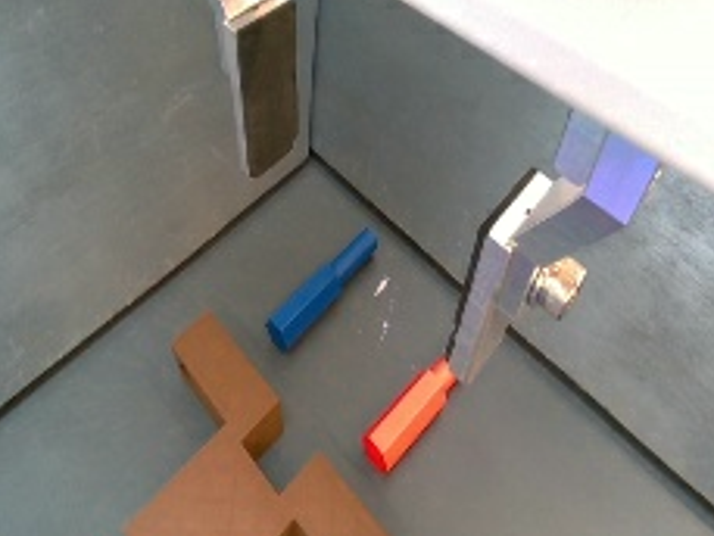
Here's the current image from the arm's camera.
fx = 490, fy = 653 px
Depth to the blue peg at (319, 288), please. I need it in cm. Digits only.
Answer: 34.3
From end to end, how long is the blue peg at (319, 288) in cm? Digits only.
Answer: 10.1
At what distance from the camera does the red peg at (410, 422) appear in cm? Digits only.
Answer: 29.7
